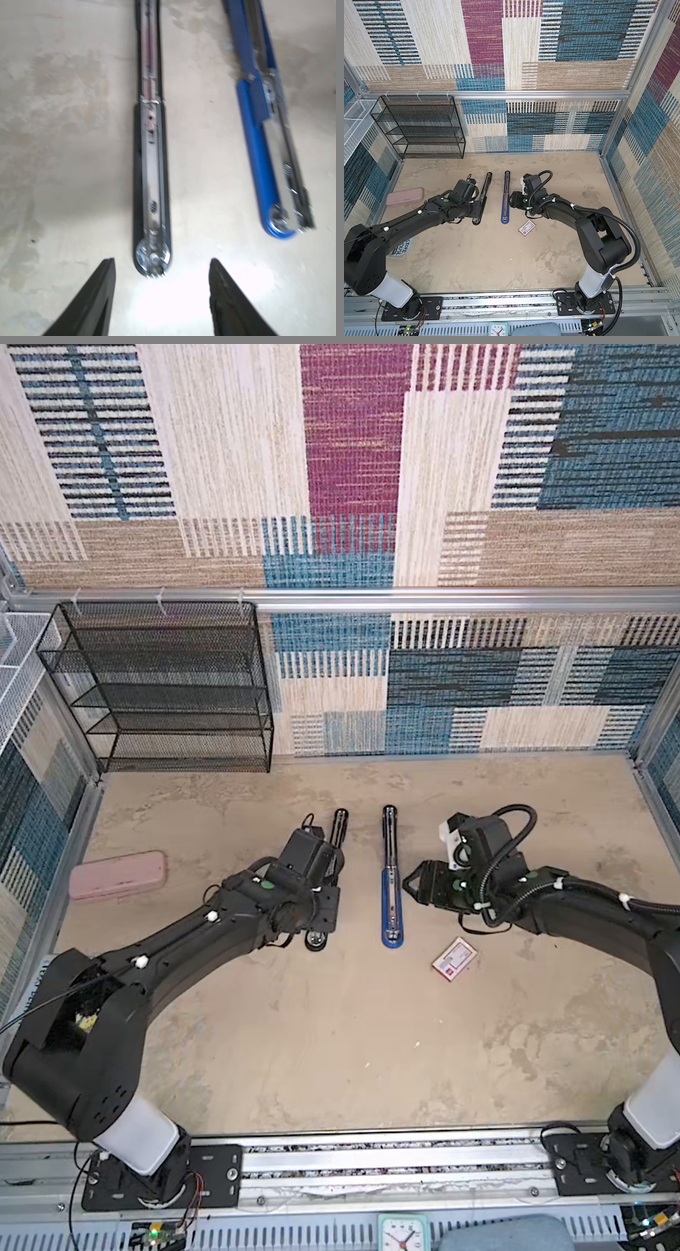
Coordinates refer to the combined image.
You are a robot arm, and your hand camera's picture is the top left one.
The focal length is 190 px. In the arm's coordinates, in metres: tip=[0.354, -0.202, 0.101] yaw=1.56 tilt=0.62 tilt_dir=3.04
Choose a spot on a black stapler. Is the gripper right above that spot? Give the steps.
Black stapler: pixel (151, 175)
Going straight down, the gripper lands at: (152, 238)
Offset right in the picture ≈ -0.001 m
Offset up in the picture ≈ 0.051 m
Picture right, in the arm's axes = (cos(yaw), sin(yaw)) = (cos(1.56), sin(1.56)) = (0.011, 1.000)
Picture up, in the arm's axes = (-sin(yaw), cos(yaw)) = (-1.000, 0.011)
Move = offset right × picture right + offset up × picture up = -0.001 × (0.011, 1.000) + 0.051 × (-1.000, 0.011) = (-0.051, 0.000) m
Target = tip + move = (0.354, -0.202) + (-0.051, 0.000) = (0.303, -0.202) m
Length of the move = √((-0.051)² + 0.000²) = 0.051 m
Lined up (within 0.02 m)? 0.051 ≥ 0.02, so no
